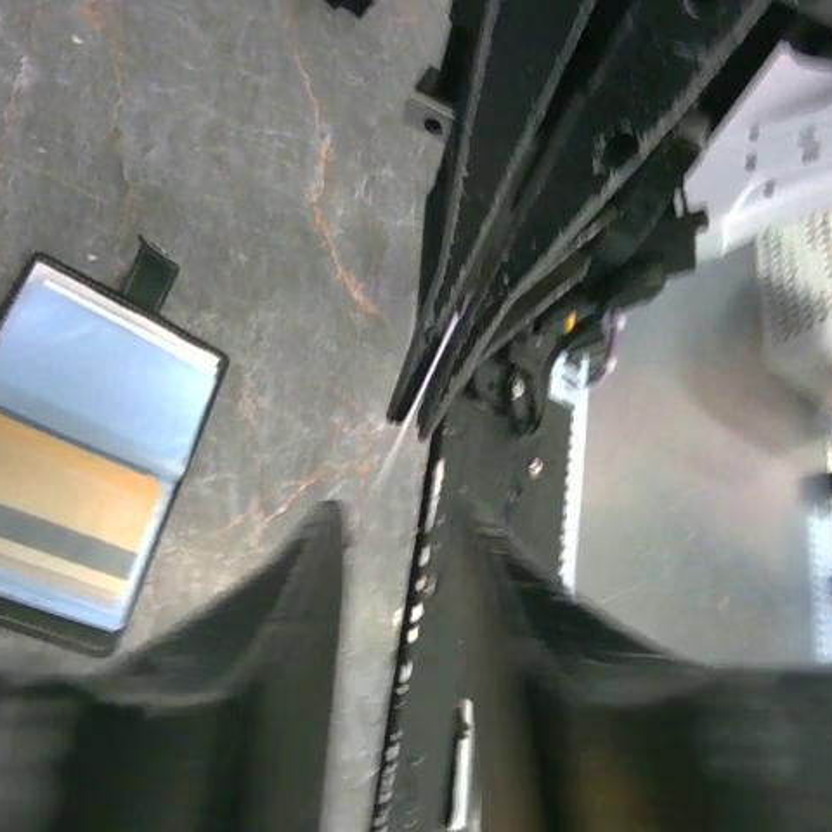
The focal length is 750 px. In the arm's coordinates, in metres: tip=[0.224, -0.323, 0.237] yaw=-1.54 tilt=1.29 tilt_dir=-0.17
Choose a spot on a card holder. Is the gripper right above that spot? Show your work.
Card holder: pixel (16, 498)
Spot straight below the gripper: (112, 606)
Offset right in the image ≈ -0.044 m
Offset up in the image ≈ 0.040 m
Image right, in the arm's axes = (cos(yaw), sin(yaw)) = (cos(-1.54), sin(-1.54)) = (0.031, -1.000)
Image up, in the arm's axes = (-sin(yaw), cos(yaw)) = (1.000, 0.031)
Move = offset right · image right + offset up · image up = -0.044 · (0.031, -1.000) + 0.040 · (1.000, 0.031) = (0.039, 0.045) m
Target = tip + move = (0.224, -0.323) + (0.039, 0.045) = (0.263, -0.278) m
Length of the move = √(0.039² + 0.045²) = 0.060 m
Lined up (within 0.02 m)? 0.060 ≥ 0.02, so no
